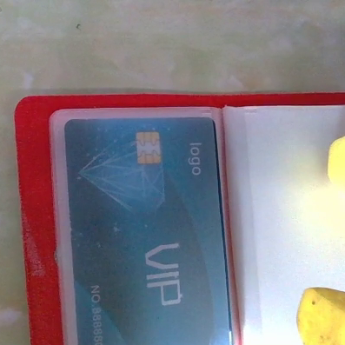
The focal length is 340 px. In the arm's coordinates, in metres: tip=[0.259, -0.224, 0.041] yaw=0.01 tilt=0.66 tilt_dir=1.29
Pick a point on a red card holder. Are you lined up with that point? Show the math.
Red card holder: pixel (33, 230)
Where the gripper would land, going straight down: (116, 273)
Offset right in the picture ≈ -0.028 m
Offset up in the picture ≈ 0.013 m
Picture right, in the arm's axes = (cos(yaw), sin(yaw)) = (cos(0.01), sin(0.01)) = (1.000, 0.010)
Picture up, in the arm's axes = (-sin(yaw), cos(yaw)) = (-0.010, 1.000)
Move = offset right × picture right + offset up × picture up = -0.028 × (1.000, 0.010) + 0.013 × (-0.010, 1.000) = (-0.028, 0.013) m
Goal = tip + move = (0.259, -0.224) + (-0.028, 0.013) = (0.231, -0.211) m
Distance to move = √((-0.028)² + 0.013²) = 0.031 m
Lined up (within 0.02 m)? 0.031 ≥ 0.02, so no
